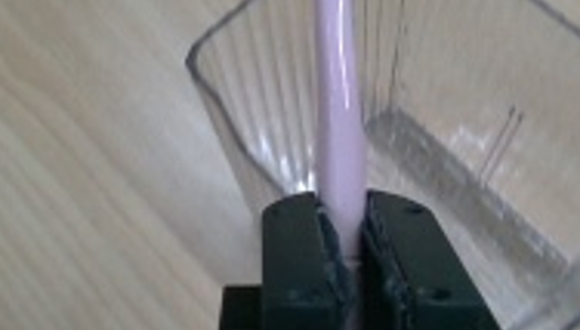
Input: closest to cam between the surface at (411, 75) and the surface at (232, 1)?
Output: surface at (411, 75)
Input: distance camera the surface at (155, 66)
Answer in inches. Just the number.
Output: 11.8
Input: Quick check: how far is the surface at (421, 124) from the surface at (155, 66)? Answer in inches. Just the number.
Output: 4.6
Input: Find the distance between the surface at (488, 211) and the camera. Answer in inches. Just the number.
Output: 10.2
